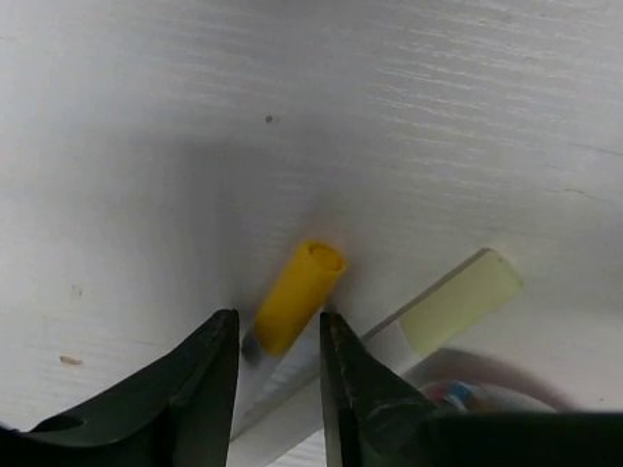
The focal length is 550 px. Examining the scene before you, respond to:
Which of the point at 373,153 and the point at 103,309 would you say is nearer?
the point at 373,153

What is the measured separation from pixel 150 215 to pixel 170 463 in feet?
0.24

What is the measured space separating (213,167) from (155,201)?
0.059 feet

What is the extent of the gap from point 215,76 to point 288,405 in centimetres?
9.9

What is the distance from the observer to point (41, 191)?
0.435 ft

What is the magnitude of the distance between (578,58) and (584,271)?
5.3 centimetres

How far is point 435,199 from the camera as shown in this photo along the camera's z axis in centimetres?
12.7

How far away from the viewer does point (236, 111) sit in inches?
4.69

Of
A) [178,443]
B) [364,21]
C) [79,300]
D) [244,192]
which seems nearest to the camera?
[178,443]

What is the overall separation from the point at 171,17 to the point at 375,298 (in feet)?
0.27

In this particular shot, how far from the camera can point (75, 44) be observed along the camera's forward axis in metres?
0.11

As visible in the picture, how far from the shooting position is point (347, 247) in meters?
0.14

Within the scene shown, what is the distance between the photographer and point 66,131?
0.406 ft

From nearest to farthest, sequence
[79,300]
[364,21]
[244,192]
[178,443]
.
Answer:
[178,443] < [364,21] < [244,192] < [79,300]

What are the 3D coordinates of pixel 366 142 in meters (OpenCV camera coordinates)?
(0.012, -0.020, 0.121)

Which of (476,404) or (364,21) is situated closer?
(364,21)

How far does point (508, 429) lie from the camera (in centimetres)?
3.3

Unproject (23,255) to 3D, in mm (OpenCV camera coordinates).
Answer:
(-77, 6, 144)

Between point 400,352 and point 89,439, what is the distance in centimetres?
10.2

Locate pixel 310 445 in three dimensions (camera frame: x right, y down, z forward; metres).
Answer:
(0.000, 0.070, 0.179)

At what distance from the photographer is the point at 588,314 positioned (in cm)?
14.3

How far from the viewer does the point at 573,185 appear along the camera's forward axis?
0.405ft

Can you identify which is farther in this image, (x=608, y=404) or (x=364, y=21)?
(x=608, y=404)
